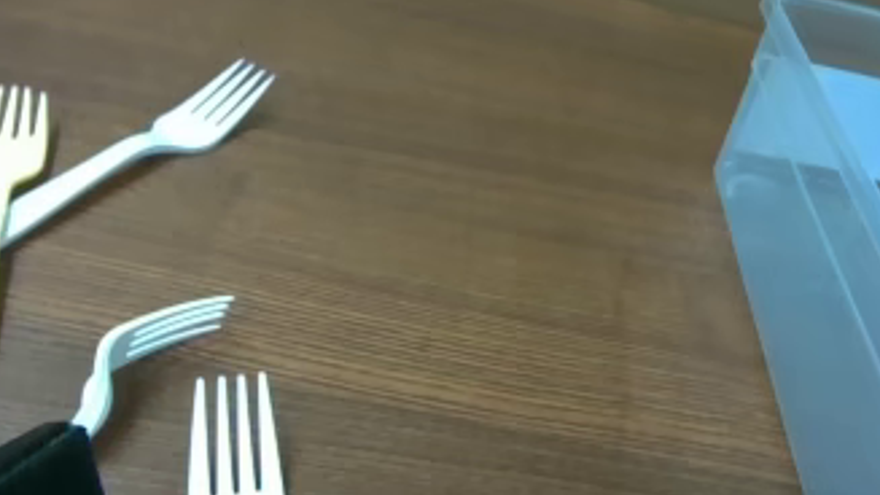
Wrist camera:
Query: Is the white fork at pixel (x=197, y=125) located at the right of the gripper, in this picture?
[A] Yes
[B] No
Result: B
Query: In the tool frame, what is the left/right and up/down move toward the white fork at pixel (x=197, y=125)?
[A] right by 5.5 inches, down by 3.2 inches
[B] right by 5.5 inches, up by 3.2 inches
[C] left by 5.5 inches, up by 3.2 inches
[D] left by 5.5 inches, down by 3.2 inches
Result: D
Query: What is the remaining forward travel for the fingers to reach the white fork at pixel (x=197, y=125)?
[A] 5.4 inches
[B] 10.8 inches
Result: B
